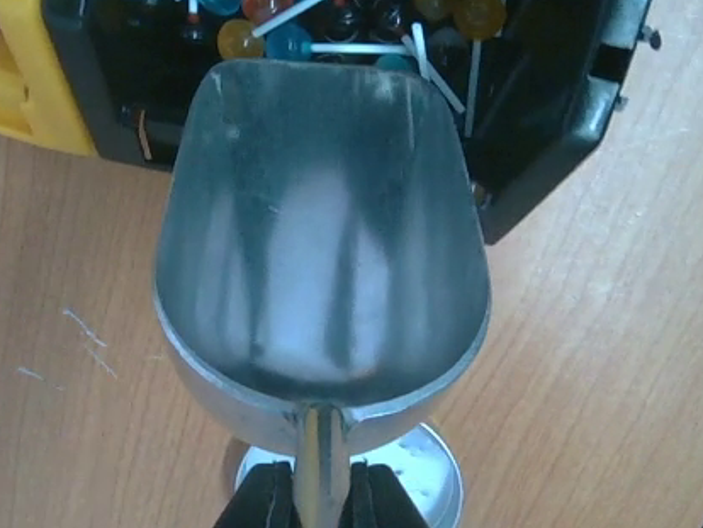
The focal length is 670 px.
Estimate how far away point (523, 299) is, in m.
0.235
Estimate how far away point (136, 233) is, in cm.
23.3
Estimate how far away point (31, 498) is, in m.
0.275
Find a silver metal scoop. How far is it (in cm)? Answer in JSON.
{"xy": [321, 280], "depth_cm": 10.6}
